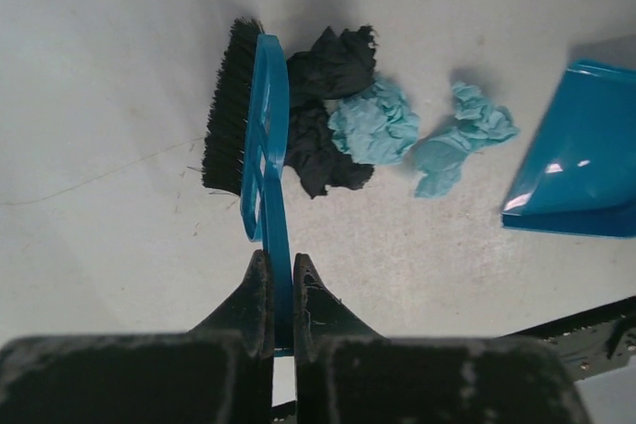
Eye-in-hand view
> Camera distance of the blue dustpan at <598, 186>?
31.7 cm.
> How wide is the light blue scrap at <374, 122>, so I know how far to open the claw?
4.7 cm.
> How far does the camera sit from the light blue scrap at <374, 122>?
22.4 cm.
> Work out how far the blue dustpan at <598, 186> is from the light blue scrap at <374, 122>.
22.2 cm.
